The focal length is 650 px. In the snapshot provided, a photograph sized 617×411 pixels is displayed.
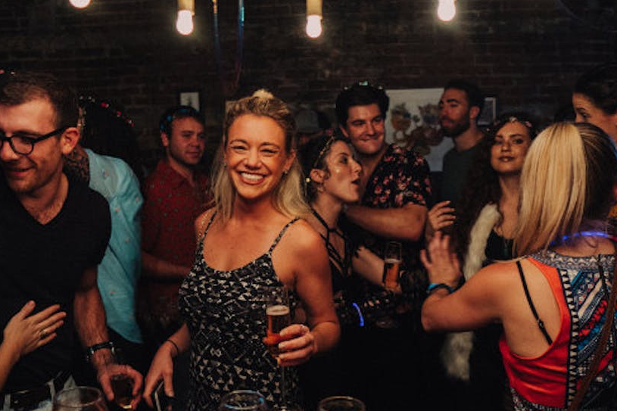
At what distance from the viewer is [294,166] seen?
2444mm

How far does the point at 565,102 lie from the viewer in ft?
18.6

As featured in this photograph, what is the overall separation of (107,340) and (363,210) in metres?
1.34

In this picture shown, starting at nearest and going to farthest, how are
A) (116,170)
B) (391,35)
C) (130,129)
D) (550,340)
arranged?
(550,340)
(116,170)
(130,129)
(391,35)

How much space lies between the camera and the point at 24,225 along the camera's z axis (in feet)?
7.13

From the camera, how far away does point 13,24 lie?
5.85 m

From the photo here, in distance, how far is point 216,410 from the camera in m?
2.15

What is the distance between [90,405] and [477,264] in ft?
6.42

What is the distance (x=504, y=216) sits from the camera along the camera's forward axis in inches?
117

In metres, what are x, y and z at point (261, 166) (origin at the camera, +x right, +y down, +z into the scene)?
(-0.16, -0.14, 2.25)

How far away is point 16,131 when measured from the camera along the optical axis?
2138mm

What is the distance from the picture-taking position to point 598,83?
3.00 metres

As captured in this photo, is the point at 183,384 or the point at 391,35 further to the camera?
the point at 391,35

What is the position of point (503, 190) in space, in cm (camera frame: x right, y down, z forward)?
(92, -7, 309)

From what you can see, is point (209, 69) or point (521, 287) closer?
point (521, 287)

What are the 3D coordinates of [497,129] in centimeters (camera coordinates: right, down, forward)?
(90, -36, 313)

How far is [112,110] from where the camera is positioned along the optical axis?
4979mm

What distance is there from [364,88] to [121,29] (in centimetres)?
317

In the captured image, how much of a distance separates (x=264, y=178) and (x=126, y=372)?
30.9 inches

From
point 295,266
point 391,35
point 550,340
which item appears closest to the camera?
point 550,340

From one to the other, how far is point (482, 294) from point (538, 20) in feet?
14.7

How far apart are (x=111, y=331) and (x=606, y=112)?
2571mm

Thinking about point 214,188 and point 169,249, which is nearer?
point 214,188
